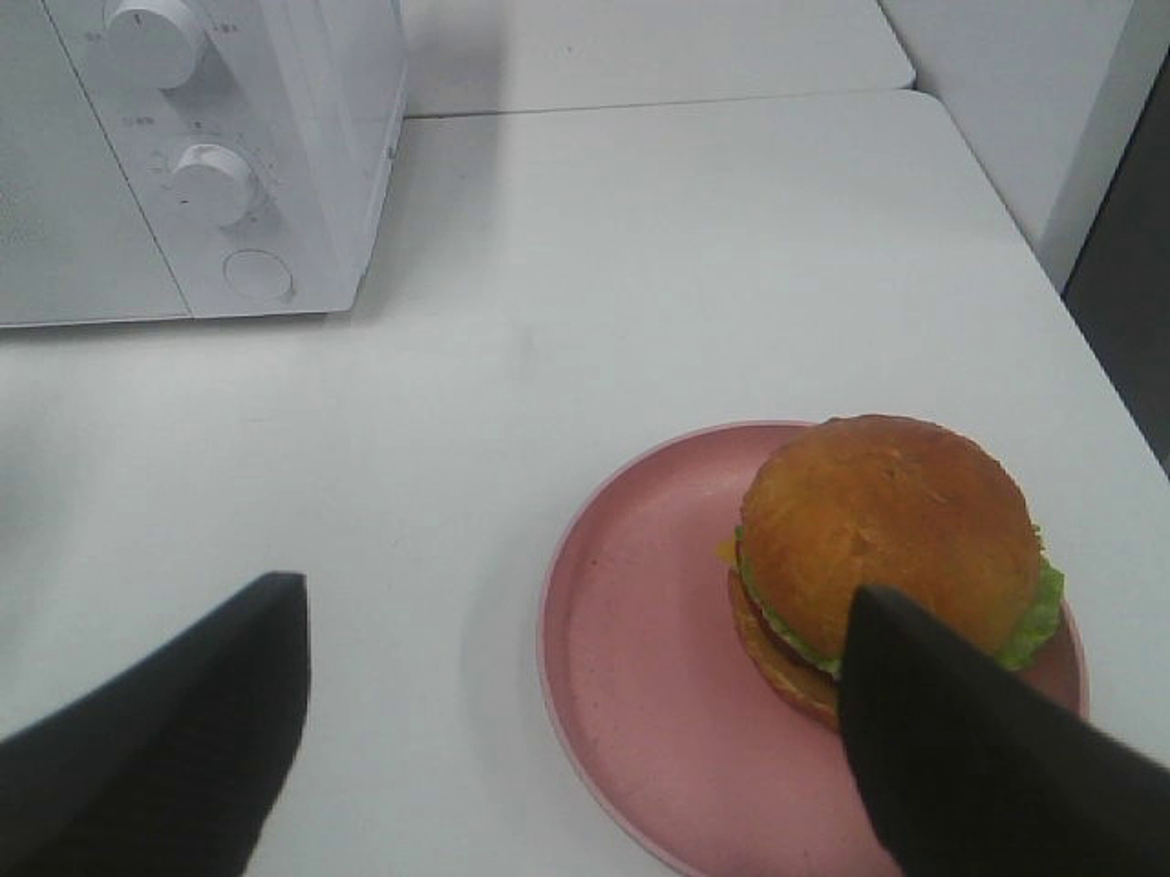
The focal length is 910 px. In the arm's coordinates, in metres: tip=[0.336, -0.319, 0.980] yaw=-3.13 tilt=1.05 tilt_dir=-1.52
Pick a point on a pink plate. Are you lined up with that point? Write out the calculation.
Pink plate: pixel (640, 695)
Going straight down, the gripper lands: below the image
Error right in the image ≈ 0.015 m
Error up in the image ≈ 0.090 m
Image right, in the arm's axes = (cos(yaw), sin(yaw)) = (cos(-3.13), sin(-3.13)) = (-1.000, -0.012)
Image up, in the arm's axes = (-sin(yaw), cos(yaw)) = (0.012, -1.000)
Move = error right × image right + error up × image up = 0.015 × (-1.000, -0.012) + 0.090 × (0.012, -1.000) = (-0.014, -0.090) m
Goal = tip + move = (0.336, -0.319) + (-0.014, -0.090) = (0.322, -0.409) m
Length of the move = √((-0.014)² + (-0.090)²) = 0.091 m
Lined up (within 0.02 m)? 0.091 ≥ 0.02, so no
